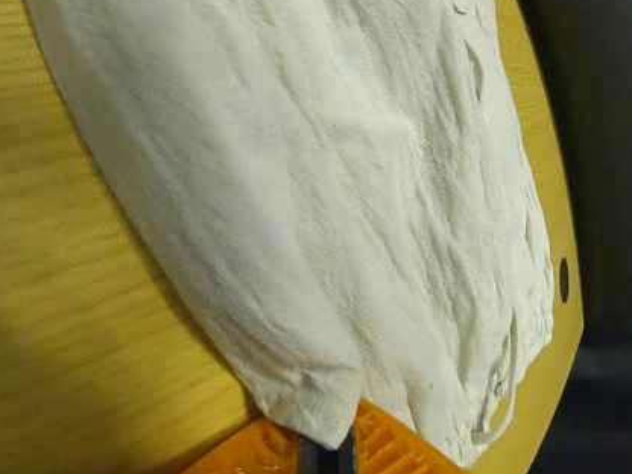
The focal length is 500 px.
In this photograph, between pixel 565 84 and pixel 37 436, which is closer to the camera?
pixel 37 436

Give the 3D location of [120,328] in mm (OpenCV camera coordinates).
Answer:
(-42, 23, 98)

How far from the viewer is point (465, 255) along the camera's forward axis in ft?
0.616

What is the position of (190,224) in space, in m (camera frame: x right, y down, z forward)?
(-0.028, -0.003, 0.106)

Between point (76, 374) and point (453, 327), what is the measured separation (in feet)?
0.475

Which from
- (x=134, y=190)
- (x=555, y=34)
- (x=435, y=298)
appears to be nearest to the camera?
(x=134, y=190)

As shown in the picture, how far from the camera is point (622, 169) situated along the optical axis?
0.557 meters

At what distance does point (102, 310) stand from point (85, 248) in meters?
0.015

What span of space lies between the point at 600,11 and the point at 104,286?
2.217 feet

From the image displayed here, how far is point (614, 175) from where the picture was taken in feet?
1.860

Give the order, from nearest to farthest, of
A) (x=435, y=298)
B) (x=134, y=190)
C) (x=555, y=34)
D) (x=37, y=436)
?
(x=37, y=436)
(x=134, y=190)
(x=435, y=298)
(x=555, y=34)

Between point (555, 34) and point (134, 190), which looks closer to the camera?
point (134, 190)

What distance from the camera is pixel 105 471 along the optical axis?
89mm

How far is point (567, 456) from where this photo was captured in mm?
623

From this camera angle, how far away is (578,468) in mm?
595

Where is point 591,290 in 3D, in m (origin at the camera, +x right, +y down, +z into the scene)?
(0.403, 0.097, 0.636)

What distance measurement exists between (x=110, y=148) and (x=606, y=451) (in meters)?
0.812

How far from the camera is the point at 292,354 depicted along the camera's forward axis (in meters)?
0.118

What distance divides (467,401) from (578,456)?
619 mm

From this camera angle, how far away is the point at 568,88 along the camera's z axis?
57.2cm

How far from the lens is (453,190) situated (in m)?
0.185

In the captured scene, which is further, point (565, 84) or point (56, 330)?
point (565, 84)
